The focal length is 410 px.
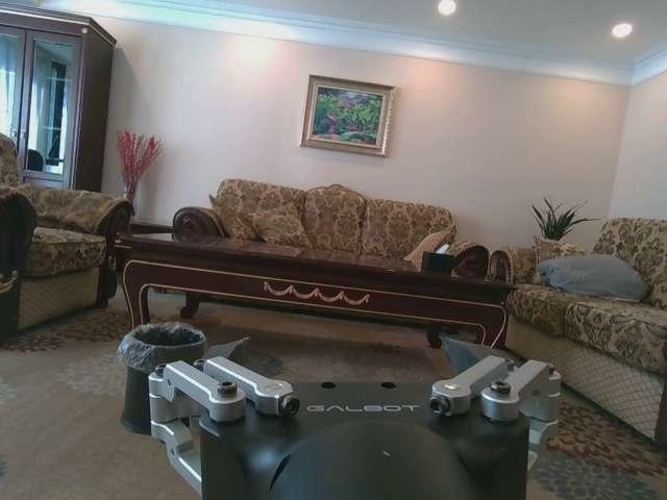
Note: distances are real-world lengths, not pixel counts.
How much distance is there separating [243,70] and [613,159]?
11.815 feet

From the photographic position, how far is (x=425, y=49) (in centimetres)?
378.0

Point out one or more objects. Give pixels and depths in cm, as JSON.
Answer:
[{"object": "bin", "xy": [138, 392], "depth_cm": 118.2}, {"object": "table", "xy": [314, 277], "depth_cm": 178.7}]

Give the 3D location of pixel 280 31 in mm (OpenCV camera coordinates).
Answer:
(-449, -2045, 3757)

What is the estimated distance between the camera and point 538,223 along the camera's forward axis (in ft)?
12.733

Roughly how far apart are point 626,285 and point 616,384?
0.745 m

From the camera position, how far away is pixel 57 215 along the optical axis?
2301 millimetres

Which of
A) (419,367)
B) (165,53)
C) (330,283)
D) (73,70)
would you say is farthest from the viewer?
(165,53)

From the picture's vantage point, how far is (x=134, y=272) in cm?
177.9

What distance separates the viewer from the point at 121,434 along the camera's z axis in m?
1.170

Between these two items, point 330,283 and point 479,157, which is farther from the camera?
point 479,157

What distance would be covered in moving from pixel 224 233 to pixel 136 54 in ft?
6.913

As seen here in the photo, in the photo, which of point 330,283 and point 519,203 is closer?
point 330,283

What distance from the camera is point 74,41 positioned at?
3333 millimetres

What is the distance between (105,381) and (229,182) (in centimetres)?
235.8

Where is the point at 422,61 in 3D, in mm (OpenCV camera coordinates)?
(867, -1778, 3790)

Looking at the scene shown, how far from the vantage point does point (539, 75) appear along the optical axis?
381.0cm

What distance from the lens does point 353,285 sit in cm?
179.3
